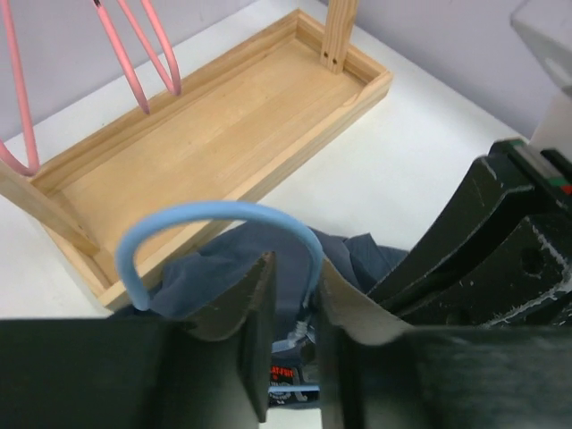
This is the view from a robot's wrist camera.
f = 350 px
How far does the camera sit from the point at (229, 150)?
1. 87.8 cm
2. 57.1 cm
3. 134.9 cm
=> 2
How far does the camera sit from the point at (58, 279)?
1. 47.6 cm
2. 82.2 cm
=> 1
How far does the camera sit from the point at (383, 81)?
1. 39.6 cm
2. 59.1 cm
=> 2
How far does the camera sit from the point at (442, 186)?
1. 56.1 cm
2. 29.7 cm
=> 1
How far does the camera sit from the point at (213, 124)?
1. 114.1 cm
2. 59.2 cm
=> 2
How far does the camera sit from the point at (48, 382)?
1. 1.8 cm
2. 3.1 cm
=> 2
